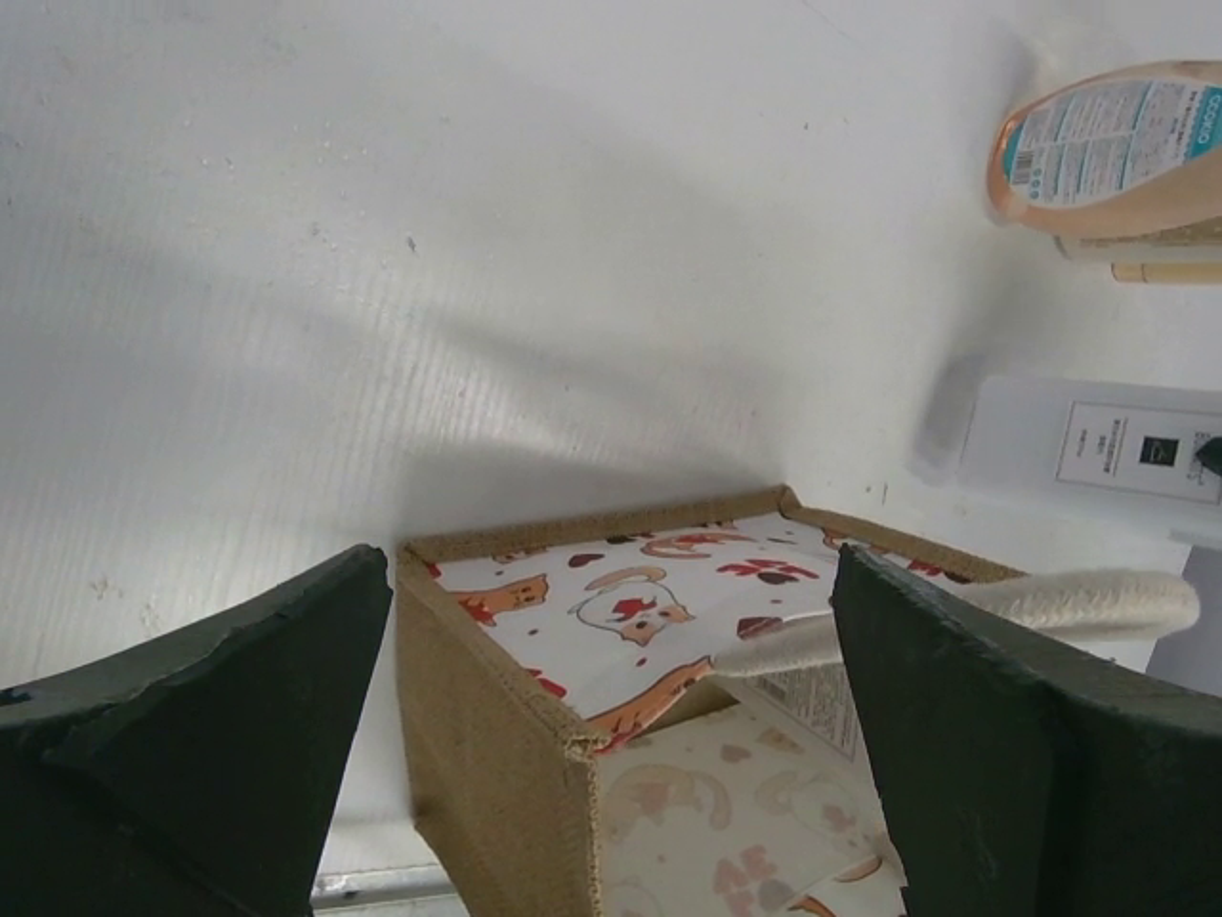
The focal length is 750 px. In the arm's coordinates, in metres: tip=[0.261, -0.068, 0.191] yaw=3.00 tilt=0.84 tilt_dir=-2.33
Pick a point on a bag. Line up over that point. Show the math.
Bag: pixel (631, 593)
Where the gripper would land: (377, 426)
Error right in the picture: about 0.061 m
Error up in the picture: about -0.051 m
Picture right, in the arm's axes = (cos(yaw), sin(yaw)) = (cos(3.00), sin(3.00)) = (-0.990, 0.141)
Picture up, in the arm's axes = (-sin(yaw), cos(yaw)) = (-0.141, -0.990)
Move = error right * picture right + error up * picture up = 0.061 * (-0.990, 0.141) + (-0.051) * (-0.141, -0.990) = (-0.053, 0.059) m
Goal = tip + move = (0.261, -0.068) + (-0.053, 0.059) = (0.208, -0.009) m
Length of the move = sqrt((-0.053)^2 + 0.059^2) = 0.079 m
Lined up before the move (within 0.02 m)? 0.079 >= 0.02, so no
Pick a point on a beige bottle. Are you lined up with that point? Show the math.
Beige bottle: pixel (1098, 169)
Where the gripper would land: (377, 426)
Error right in the picture: about 0.365 m
Error up in the picture: about 0.117 m
Picture right, in the arm's axes = (cos(yaw), sin(yaw)) = (cos(3.00), sin(3.00)) = (-0.990, 0.141)
Picture up, in the arm's axes = (-sin(yaw), cos(yaw)) = (-0.141, -0.990)
Move = error right * picture right + error up * picture up = 0.365 * (-0.990, 0.141) + 0.117 * (-0.141, -0.990) = (-0.378, -0.064) m
Goal = tip + move = (0.261, -0.068) + (-0.378, -0.064) = (-0.117, -0.132) m
Length of the move = sqrt((-0.378)^2 + (-0.064)^2) = 0.383 m
Lined up (within 0.02 m)? 0.383 >= 0.02, so no
